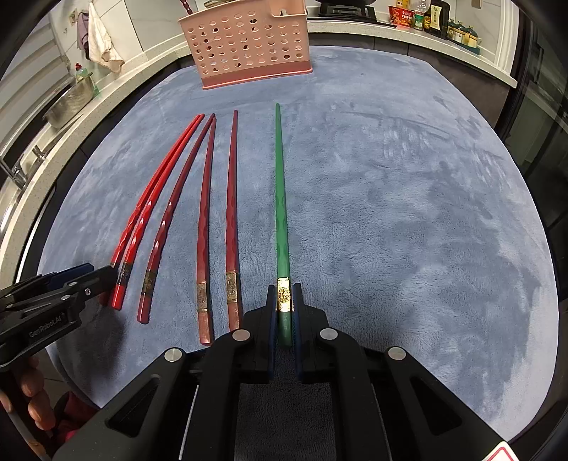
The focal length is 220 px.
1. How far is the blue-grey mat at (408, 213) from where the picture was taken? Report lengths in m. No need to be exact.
Roughly 0.14 metres.
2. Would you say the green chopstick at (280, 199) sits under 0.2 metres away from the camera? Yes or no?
Yes.
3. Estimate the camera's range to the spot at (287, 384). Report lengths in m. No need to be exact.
About 0.10 metres.
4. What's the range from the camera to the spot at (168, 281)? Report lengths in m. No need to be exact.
Estimated at 0.14 metres.
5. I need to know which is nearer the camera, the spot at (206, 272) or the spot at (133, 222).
I'd say the spot at (206, 272).
